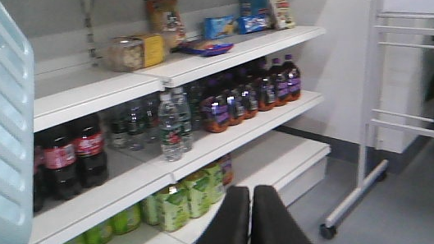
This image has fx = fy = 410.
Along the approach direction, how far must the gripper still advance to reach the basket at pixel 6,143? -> About 0.087 m.
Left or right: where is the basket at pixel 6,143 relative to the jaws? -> Left for the basket at pixel 6,143.
